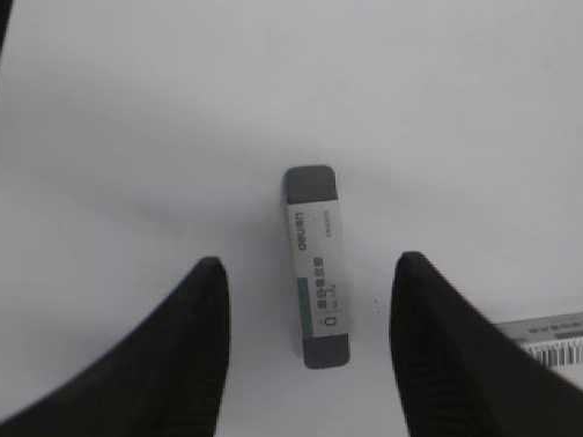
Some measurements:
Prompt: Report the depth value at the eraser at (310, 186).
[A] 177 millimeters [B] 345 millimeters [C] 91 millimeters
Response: [A]

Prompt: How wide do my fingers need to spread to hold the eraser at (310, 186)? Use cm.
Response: 1.6 centimeters

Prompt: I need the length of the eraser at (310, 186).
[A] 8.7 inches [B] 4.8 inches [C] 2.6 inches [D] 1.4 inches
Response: [C]

